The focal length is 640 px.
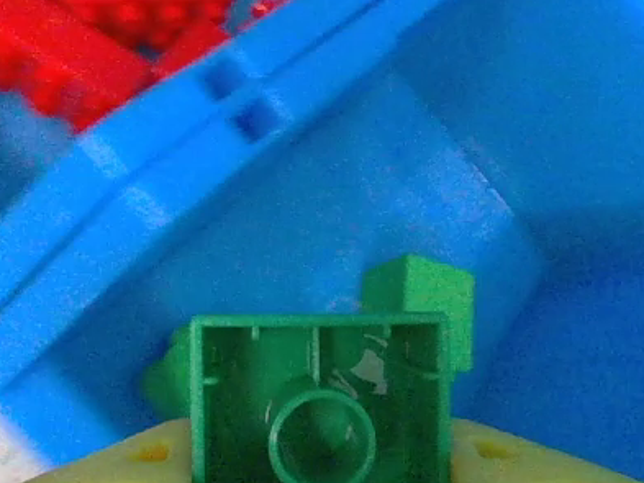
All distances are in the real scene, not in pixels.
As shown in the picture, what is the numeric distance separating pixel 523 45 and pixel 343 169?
89mm

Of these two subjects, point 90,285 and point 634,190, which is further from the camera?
point 634,190

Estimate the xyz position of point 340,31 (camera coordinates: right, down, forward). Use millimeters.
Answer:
(4, -49, 147)

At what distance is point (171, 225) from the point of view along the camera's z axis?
0.116 metres

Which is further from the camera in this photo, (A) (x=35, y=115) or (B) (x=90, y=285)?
(A) (x=35, y=115)

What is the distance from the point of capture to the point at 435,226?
29.0cm

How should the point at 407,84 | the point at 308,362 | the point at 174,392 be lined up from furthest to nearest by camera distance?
the point at 407,84
the point at 174,392
the point at 308,362

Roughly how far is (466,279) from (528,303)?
68 mm

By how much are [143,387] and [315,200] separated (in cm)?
9.9

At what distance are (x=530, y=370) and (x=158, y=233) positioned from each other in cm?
19.0

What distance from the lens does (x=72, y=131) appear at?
0.718 ft

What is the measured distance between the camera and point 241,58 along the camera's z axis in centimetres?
13.1

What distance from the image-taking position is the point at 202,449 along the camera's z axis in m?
0.073

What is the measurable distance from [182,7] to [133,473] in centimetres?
18.9

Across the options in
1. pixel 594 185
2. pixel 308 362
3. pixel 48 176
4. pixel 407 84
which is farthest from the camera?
pixel 407 84

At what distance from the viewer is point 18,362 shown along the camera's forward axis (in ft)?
0.443

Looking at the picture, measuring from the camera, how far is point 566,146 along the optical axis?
27.5 centimetres

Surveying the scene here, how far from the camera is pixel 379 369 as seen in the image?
0.282 ft

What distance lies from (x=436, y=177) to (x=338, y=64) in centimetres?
16.2

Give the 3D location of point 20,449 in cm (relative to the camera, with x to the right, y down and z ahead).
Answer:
(-9.0, 6.2, 19.1)

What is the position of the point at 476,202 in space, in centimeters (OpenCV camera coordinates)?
(7.3, -1.9, 30.6)

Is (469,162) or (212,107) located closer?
(212,107)

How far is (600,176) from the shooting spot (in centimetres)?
27.4
